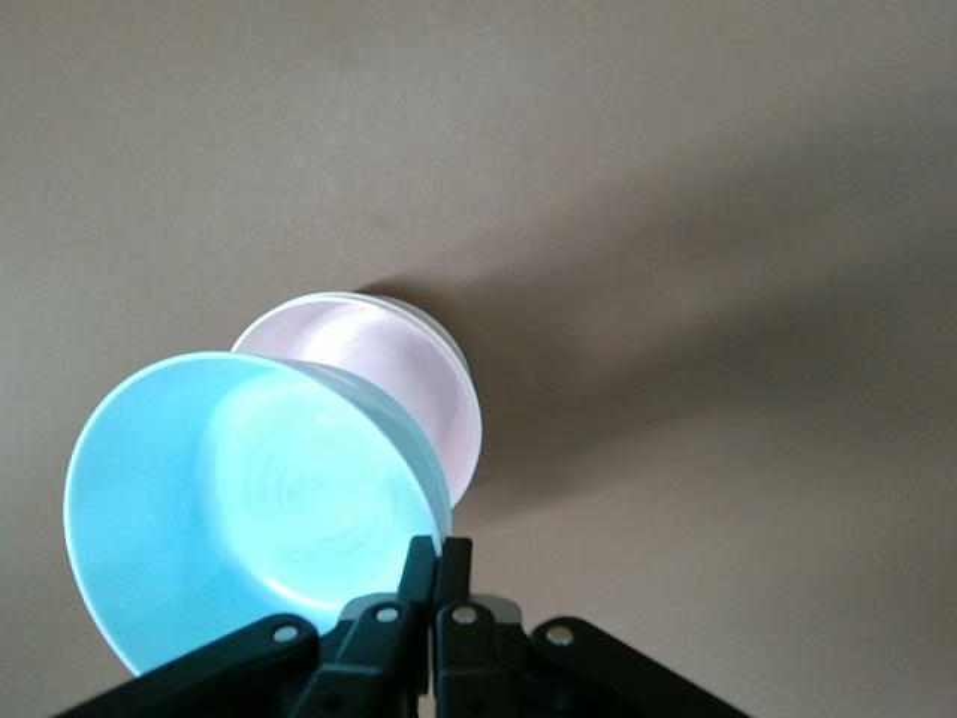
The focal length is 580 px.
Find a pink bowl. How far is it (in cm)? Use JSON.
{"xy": [383, 340], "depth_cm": 27.8}
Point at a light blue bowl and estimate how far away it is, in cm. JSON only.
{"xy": [244, 486], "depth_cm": 19.7}
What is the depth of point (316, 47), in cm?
25.5
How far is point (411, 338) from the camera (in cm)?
27.5
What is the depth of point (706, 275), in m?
0.262
